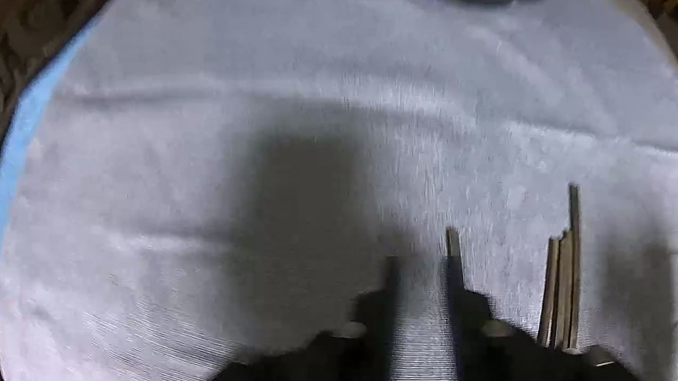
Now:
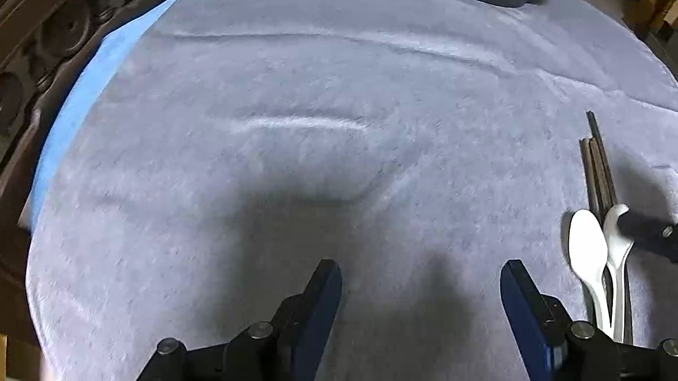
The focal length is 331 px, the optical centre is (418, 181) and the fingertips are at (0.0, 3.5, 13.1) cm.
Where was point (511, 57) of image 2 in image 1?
[473, 101]
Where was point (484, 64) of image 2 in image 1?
[428, 120]
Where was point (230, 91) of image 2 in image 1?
[128, 189]
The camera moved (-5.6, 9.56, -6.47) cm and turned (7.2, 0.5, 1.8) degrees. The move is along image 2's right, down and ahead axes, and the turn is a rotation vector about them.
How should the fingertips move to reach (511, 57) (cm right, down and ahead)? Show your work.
Match in image 1: (473, 101)
Lens distortion: too large to triangulate
Estimated depth ≈ 30.8 cm
Right of the camera ≈ 9.4 cm
Down from the camera ≈ -12.6 cm
Offset = (right, down, depth) − fingertips = (9.4, -12.6, 30.8) − (0.0, 3.5, 13.1) = (9.4, -16.1, 17.7) cm
If I closed now, would that point be between the fingertips? no
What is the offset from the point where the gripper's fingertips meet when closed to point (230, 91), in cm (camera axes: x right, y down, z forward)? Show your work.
Match in image 1: (128, 189)
Lens distortion: too large to triangulate
Estimated depth ≈ 20.4 cm
Right of the camera ≈ -13.5 cm
Down from the camera ≈ -6.5 cm
Offset = (right, down, depth) − fingertips = (-13.5, -6.5, 20.4) − (0.0, 3.5, 13.1) = (-13.5, -10.0, 7.3) cm
If I closed now, would that point be between the fingertips? no
